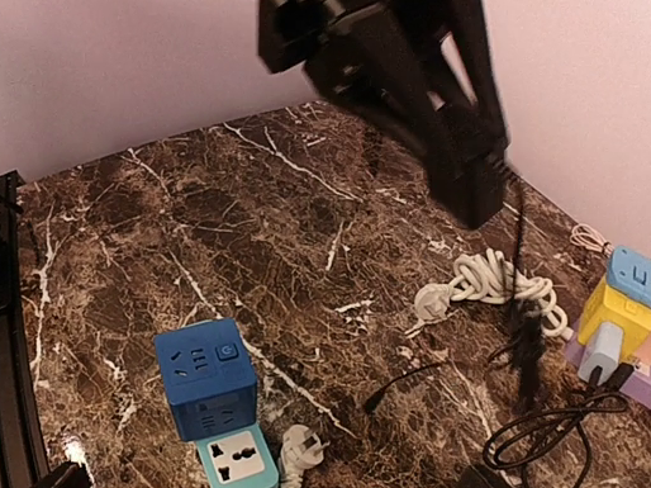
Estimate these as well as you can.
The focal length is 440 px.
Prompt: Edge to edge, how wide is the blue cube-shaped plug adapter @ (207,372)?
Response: 5.8 centimetres

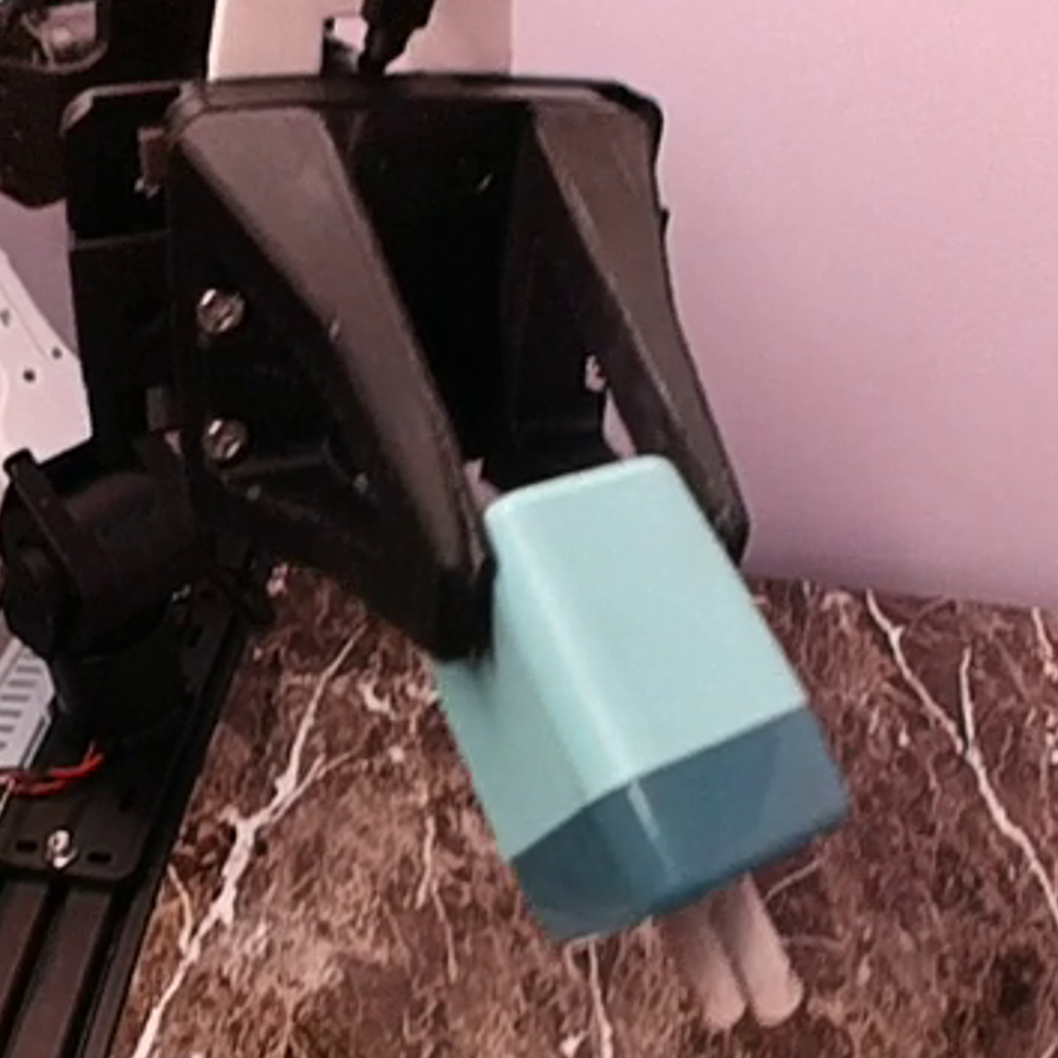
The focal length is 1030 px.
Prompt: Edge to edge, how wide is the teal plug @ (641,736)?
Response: 3.7 centimetres

